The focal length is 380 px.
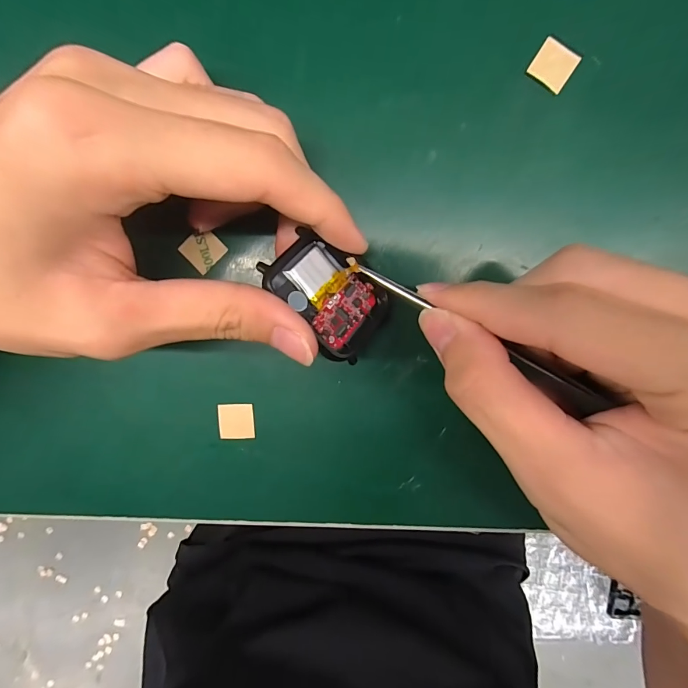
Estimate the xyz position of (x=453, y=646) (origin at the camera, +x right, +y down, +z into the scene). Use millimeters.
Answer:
(90, 248, 312)

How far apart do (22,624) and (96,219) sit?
1.46 m

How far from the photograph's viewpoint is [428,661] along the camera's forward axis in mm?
300

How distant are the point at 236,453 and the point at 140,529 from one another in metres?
1.04

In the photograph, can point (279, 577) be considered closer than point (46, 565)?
Yes

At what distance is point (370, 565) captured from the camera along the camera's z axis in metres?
0.35

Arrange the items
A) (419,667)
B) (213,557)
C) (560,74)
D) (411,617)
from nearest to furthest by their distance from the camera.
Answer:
(560,74) < (419,667) < (411,617) < (213,557)

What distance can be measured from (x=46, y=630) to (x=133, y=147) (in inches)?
56.96

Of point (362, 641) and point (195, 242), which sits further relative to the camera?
point (362, 641)

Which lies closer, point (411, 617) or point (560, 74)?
point (560, 74)

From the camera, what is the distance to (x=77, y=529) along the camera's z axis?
1.01 metres

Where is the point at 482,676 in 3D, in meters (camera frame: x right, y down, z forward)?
(0.108, 0.259, 0.296)

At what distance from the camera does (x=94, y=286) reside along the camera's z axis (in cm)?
10.8

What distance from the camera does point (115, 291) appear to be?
110 millimetres

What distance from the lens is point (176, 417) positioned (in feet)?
0.55

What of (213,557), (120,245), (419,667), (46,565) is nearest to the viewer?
(120,245)

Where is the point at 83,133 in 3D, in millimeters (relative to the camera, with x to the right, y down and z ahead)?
(-58, -47, 82)

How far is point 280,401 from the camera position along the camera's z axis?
166mm

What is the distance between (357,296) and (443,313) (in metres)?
0.03

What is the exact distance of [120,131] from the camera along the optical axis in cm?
8.5

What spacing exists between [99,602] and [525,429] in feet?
4.31

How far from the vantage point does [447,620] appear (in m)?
0.33

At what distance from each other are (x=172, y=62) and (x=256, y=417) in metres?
0.14
